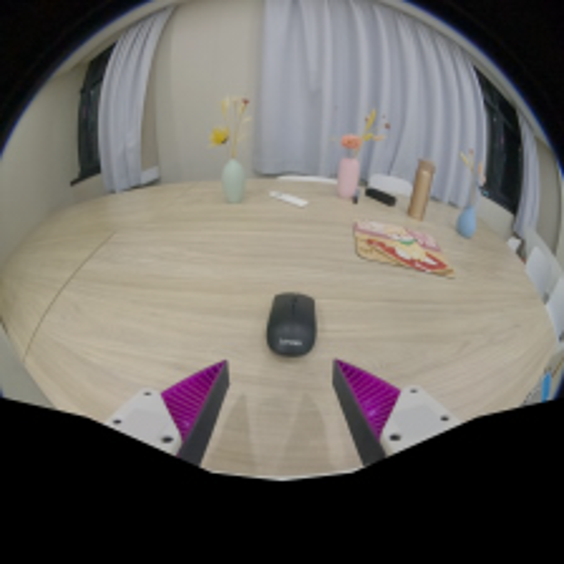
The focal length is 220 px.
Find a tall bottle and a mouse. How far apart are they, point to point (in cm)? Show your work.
Tall bottle: pixel (426, 172), depth ~ 52.4 cm
Mouse: pixel (290, 331), depth ~ 24.2 cm
Offset across the image ~ 60.6 cm
Depth offset = 52.4 - 24.2 = 28.2 cm
Straight-line distance = sqrt(offset across the image**2 + depth offset**2) = sqrt(60.6**2 + 28.2**2) = 66.8 cm
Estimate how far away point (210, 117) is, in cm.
98.4
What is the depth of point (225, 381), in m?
0.138
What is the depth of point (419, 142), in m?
0.996
